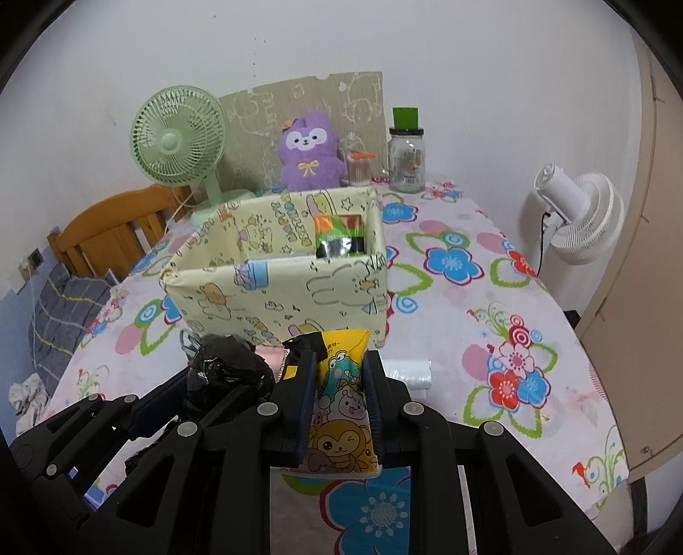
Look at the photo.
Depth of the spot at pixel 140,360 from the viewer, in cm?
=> 24.7 cm
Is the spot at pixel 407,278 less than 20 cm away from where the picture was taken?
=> nope
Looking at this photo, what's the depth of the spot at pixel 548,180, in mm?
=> 450 mm
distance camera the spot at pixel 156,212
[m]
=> 0.654 m
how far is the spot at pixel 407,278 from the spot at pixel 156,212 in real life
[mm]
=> 779 mm
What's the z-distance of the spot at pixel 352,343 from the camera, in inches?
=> 4.9 in
